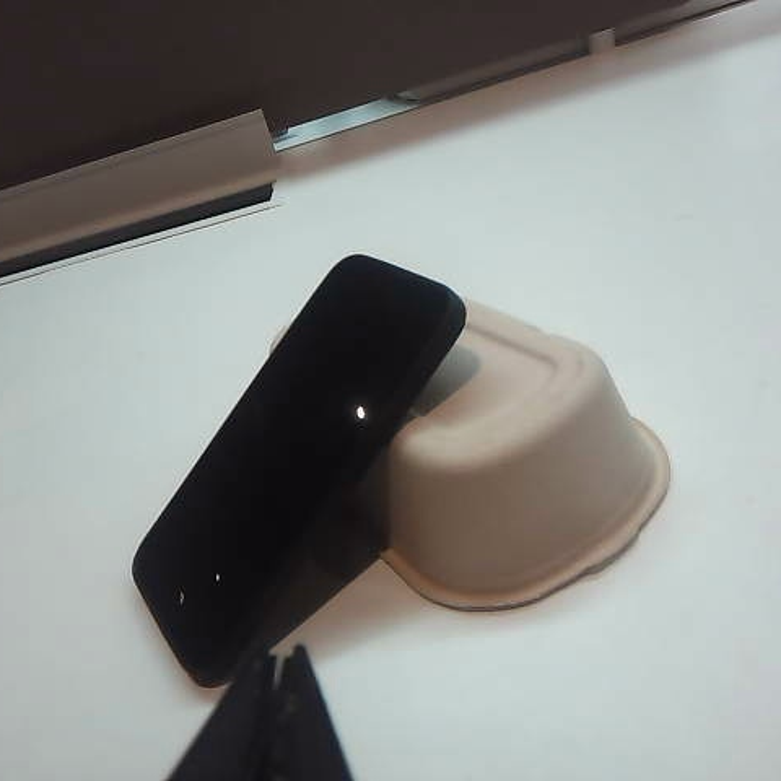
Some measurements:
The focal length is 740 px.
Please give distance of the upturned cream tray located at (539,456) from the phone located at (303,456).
~3.2 inches
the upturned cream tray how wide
~3.4 inches
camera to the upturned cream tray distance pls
~9.3 inches
